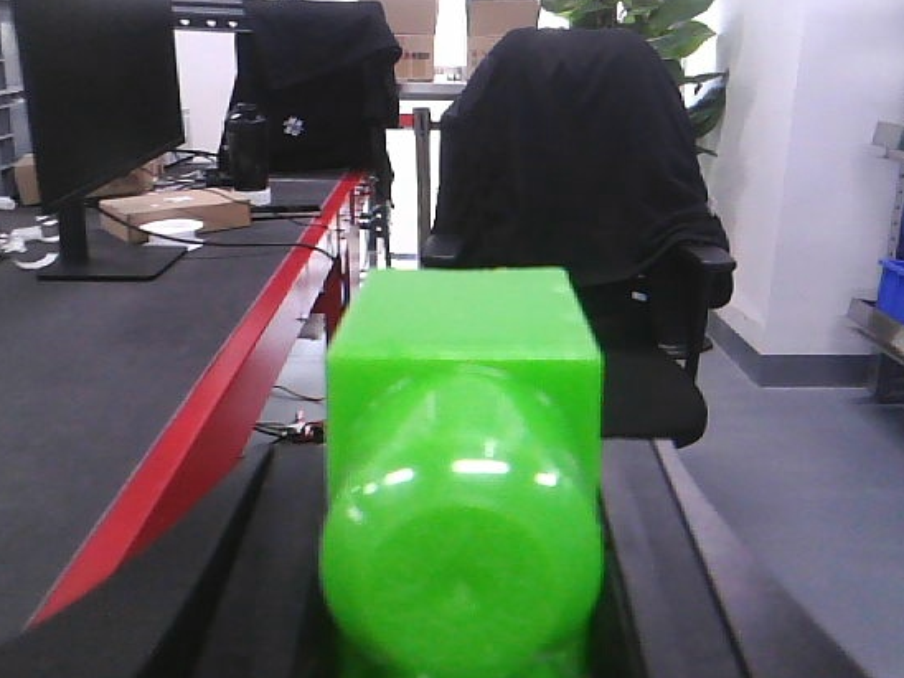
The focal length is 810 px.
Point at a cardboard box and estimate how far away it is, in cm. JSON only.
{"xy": [223, 208], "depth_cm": 152.4}
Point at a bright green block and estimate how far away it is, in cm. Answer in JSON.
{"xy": [461, 556], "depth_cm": 7.5}
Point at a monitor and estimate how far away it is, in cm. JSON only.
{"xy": [91, 15], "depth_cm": 117.9}
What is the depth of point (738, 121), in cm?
286.0
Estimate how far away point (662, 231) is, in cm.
190.6
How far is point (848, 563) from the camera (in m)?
1.74
